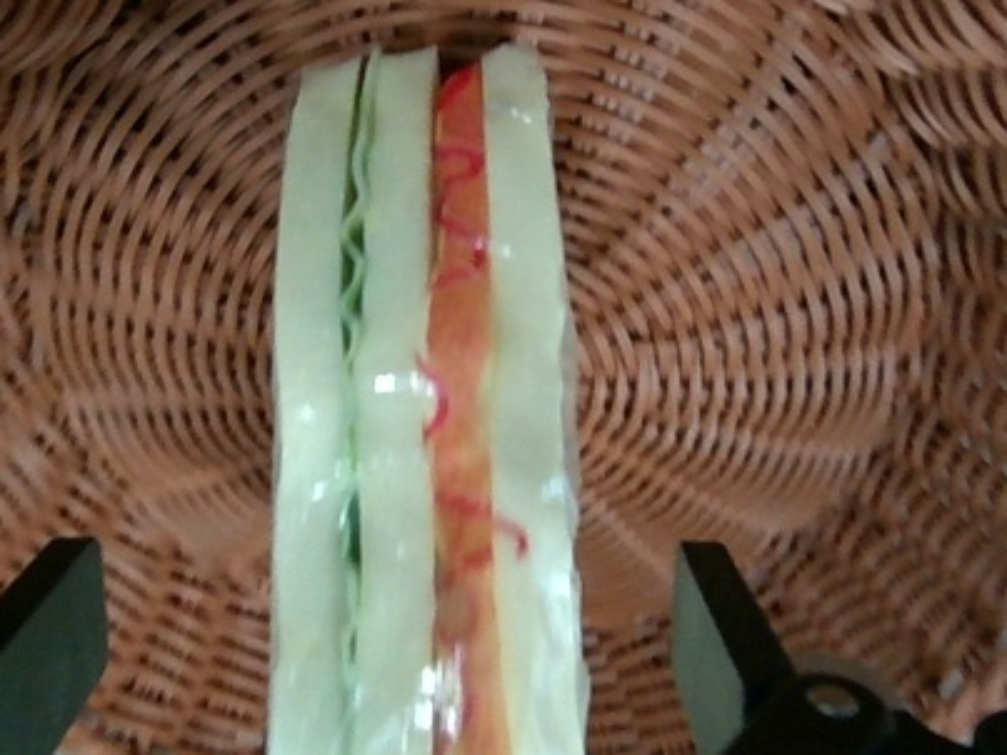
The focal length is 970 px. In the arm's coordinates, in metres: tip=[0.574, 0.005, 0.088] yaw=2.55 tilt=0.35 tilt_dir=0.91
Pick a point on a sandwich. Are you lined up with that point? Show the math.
Sandwich: at (428, 481)
Spot straight below the gripper: (397, 553)
Error right in the picture ≈ 0.006 m
Error up in the picture ≈ 0.015 m
Picture right, in the arm's axes = (cos(yaw), sin(yaw)) = (cos(2.55), sin(2.55)) = (-0.830, 0.558)
Picture up, in the arm's axes = (-sin(yaw), cos(yaw)) = (-0.558, -0.830)
Move = error right · picture right + error up · picture up = 0.006 · (-0.830, 0.558) + 0.015 · (-0.558, -0.830) = (-0.013, -0.009) m
Goal = tip + move = (0.574, 0.005) + (-0.013, -0.009) = (0.561, -0.004) m
Distance to move = √((-0.013)² + (-0.009)²) = 0.016 m
Lined up (within 0.02 m)? 0.016 < 0.02, so yes
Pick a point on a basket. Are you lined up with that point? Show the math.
Basket: at (863, 131)
Spot straight below the gripper: (397, 553)
Error right in the picture ≈ 0.094 m
Error up in the picture ≈ 0.046 m
Picture right, in the arm's axes = (cos(yaw), sin(yaw)) = (cos(2.55), sin(2.55)) = (-0.830, 0.558)
Picture up, in the arm's axes = (-sin(yaw), cos(yaw)) = (-0.558, -0.830)
Move = error right · picture right + error up · picture up = 0.094 · (-0.830, 0.558) + 0.046 · (-0.558, -0.830) = (-0.104, 0.014) m
Goal = tip + move = (0.574, 0.005) + (-0.104, 0.014) = (0.470, 0.019) m
Distance to move = √((-0.104)² + 0.014²) = 0.105 m
Lined up (within 0.02 m)? 0.105 ≥ 0.02, so no
